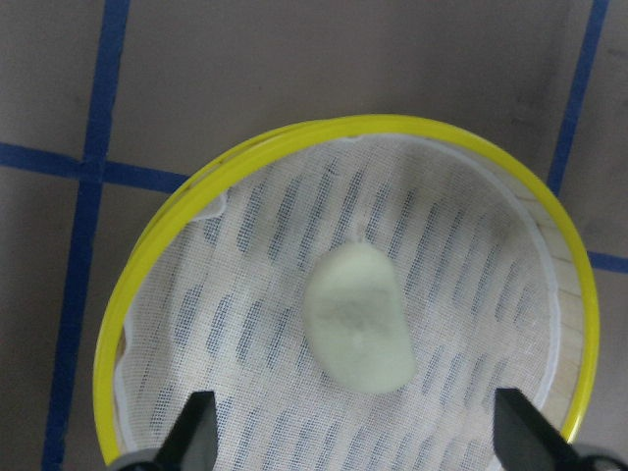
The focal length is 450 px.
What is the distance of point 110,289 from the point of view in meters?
0.218

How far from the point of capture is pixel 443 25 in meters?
0.232

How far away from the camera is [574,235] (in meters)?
0.208

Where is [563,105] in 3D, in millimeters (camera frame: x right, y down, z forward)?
(139, -73, 256)

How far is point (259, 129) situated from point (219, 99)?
0.023m

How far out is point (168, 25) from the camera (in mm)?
204

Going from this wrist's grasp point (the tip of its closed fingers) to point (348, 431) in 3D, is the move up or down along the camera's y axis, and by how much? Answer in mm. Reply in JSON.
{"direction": "down", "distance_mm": 43}

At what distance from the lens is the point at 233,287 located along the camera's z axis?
20.5 cm

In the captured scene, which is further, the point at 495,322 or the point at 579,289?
the point at 495,322

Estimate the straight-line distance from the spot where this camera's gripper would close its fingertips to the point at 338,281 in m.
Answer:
0.066

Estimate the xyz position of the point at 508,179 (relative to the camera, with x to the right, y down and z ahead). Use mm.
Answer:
(85, -25, 203)

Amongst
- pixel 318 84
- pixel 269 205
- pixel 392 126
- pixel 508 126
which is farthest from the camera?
pixel 508 126

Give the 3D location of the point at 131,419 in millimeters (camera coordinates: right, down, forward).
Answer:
(-78, 78, 190)

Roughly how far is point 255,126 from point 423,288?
11.6 centimetres

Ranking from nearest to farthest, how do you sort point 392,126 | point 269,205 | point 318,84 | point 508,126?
point 392,126 < point 269,205 < point 318,84 < point 508,126

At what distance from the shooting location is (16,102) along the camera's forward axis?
0.643 ft

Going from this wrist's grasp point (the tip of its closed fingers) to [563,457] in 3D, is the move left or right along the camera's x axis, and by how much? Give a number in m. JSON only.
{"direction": "right", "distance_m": 0.048}

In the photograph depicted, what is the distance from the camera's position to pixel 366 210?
0.704ft

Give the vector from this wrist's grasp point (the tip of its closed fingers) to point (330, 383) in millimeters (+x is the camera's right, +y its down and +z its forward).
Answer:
(-6, 16, 68)

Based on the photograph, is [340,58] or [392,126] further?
[340,58]

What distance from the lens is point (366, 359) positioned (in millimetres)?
226

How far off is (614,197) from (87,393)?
0.315 metres

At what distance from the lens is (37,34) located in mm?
193

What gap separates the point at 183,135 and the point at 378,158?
0.092 meters

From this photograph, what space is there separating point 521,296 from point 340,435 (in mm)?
118

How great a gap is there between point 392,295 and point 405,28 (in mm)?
134

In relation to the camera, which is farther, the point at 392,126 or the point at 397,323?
the point at 397,323
